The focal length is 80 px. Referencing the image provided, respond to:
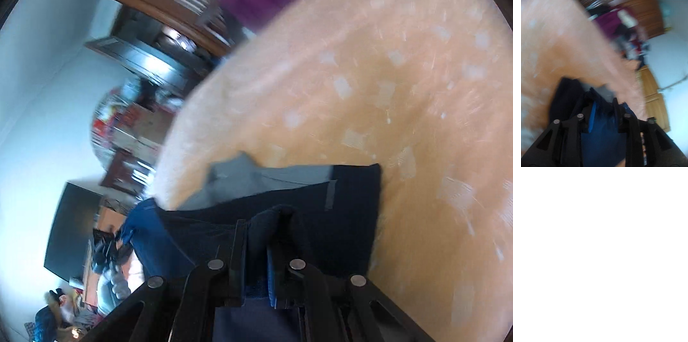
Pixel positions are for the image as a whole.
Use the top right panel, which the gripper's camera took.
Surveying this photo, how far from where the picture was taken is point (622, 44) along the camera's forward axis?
1.358m

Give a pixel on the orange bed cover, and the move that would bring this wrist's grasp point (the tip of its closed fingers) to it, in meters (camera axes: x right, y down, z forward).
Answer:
(553, 51), offset (-0.112, -0.106, 0.009)

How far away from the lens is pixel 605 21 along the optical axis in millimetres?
929

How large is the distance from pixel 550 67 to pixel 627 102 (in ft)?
1.888

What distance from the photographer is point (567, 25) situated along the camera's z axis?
0.216 meters

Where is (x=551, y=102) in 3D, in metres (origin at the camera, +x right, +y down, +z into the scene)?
(-0.087, 0.032, 0.107)

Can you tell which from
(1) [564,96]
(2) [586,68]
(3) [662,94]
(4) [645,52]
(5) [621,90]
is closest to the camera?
(1) [564,96]

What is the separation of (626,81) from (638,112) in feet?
1.186

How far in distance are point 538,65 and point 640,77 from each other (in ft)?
5.221

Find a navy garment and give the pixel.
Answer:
(564, 97)

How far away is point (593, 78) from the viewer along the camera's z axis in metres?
0.260

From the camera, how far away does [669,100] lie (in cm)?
104.8

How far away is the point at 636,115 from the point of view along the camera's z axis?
70.6 centimetres

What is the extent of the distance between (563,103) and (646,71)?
1660 mm

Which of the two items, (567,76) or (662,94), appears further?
(662,94)

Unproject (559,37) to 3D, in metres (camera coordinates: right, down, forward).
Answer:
(-0.125, -0.129, 0.167)

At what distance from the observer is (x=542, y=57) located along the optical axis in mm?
109

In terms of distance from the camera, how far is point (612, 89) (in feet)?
1.276

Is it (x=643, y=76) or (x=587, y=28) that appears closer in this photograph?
(x=587, y=28)
